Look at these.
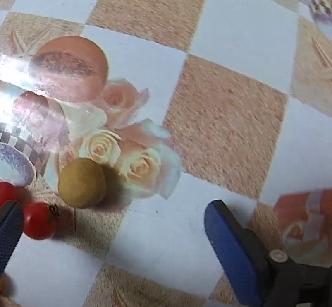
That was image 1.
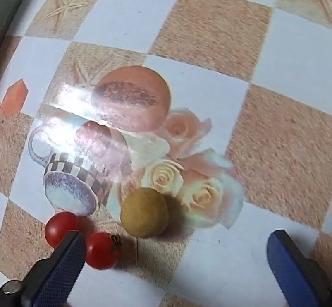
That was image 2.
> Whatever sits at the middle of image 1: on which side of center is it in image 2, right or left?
right
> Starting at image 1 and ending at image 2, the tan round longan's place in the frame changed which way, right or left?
right
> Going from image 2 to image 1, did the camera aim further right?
yes
